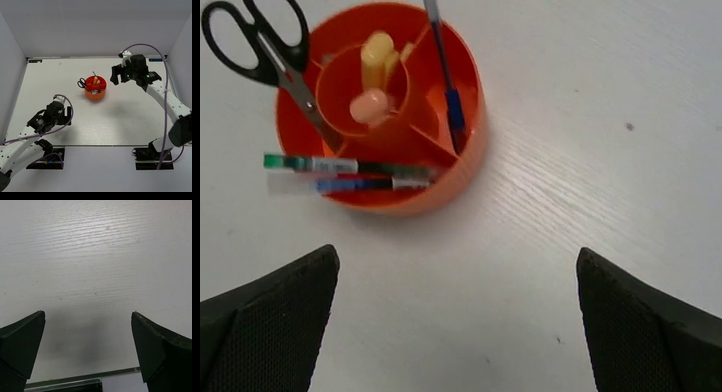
Which of these is closer to the viewer: the spot at pixel 526,133 or the blue pen seen at 440,59?
Answer: the blue pen seen at 440,59
Where along the depth axis is the marker sticks seen at 379,54, counting from the camera?
Answer: 253 mm
Estimate depth: the spot at pixel 523,269.
Answer: 362 mm
Depth reading at the spot at pixel 366,258?
Answer: 384 mm
